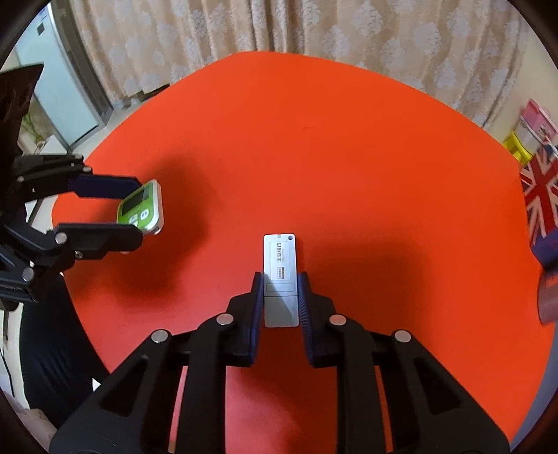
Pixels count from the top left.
* **camera range to the white bank token stick located at (281, 279) (mm):** 122
* **camera range to pixel (460, 231) (mm):** 139
* **camera-to-pixel (239, 222) distance (mm):** 158
* **depth of pixel (166, 228) (mm):** 160
* **d(pixel (323, 235), the white bank token stick located at (281, 279)) (mm):** 47
